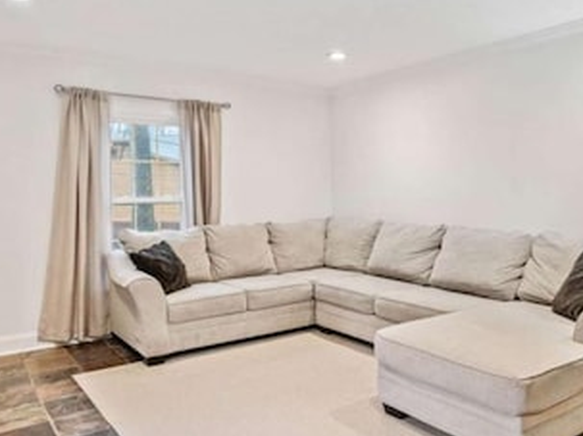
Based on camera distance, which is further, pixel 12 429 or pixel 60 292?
pixel 60 292

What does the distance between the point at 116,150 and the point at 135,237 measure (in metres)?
0.88

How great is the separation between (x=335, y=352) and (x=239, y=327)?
0.78 meters

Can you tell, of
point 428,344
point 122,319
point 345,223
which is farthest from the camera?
point 345,223

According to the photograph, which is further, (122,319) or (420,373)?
(122,319)

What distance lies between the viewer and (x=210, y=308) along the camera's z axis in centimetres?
413

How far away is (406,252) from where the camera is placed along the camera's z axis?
451 centimetres

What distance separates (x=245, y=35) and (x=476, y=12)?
5.45 feet

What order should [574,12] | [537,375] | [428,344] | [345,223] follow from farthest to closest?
1. [345,223]
2. [574,12]
3. [428,344]
4. [537,375]

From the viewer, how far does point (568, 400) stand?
8.04 feet

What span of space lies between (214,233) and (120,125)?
1258 mm

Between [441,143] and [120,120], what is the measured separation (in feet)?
9.29

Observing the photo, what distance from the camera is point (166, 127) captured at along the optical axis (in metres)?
5.07

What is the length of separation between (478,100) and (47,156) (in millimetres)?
3522

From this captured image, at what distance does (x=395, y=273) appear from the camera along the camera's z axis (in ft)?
14.9

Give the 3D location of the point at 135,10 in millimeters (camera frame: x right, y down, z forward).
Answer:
(-976, -1326, 3462)

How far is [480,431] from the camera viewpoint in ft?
7.99

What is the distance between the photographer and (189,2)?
3.29 m

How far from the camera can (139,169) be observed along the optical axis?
4988 mm

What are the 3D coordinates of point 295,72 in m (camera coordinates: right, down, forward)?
(0.05, -1.43, 5.19)

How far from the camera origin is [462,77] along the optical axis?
14.6 ft

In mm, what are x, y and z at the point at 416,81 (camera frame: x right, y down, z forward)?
(1178, -1280, 4894)

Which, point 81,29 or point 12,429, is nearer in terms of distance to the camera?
point 12,429
